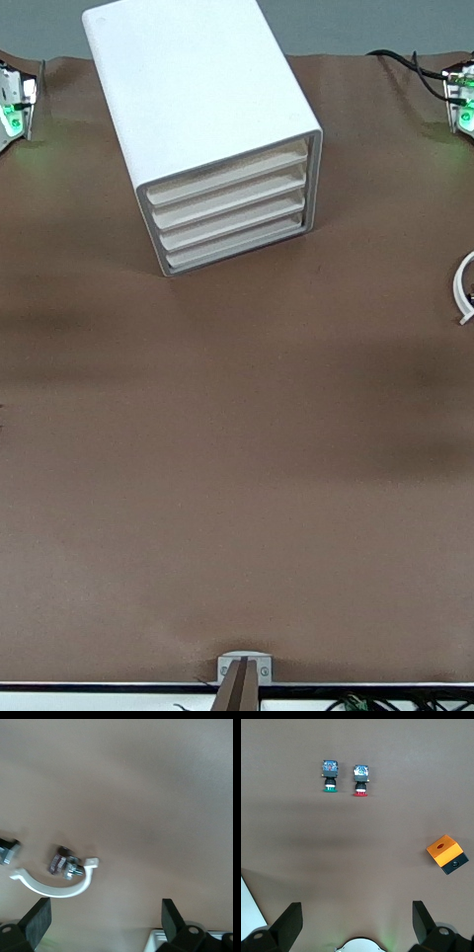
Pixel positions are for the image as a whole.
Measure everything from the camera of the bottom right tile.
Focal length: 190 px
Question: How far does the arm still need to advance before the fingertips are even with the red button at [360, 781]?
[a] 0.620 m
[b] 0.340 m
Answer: b

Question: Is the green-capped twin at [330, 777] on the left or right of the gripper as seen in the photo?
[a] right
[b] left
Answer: b

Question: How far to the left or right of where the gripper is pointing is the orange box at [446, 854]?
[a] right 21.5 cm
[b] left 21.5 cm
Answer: a

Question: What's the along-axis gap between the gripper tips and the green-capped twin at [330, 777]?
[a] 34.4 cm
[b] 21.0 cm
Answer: a

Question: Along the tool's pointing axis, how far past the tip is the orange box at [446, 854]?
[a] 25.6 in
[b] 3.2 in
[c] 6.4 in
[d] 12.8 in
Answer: d

